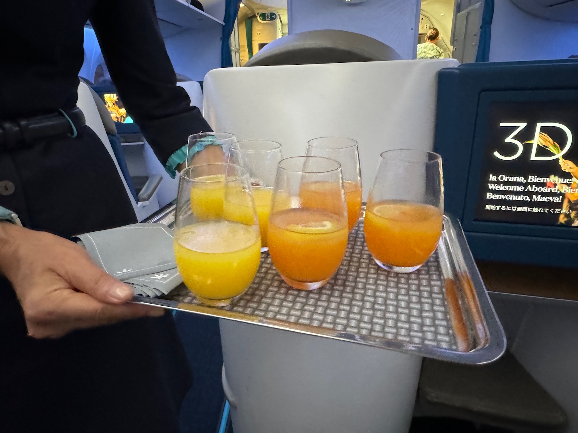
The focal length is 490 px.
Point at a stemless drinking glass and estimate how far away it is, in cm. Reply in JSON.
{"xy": [217, 233], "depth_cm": 43.7}
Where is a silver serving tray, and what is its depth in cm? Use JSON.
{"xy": [373, 303], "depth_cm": 40.7}
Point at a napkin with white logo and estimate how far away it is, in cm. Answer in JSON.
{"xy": [137, 256], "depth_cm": 45.5}
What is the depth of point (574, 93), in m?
0.515
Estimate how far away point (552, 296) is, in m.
0.566
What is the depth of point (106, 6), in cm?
56.0
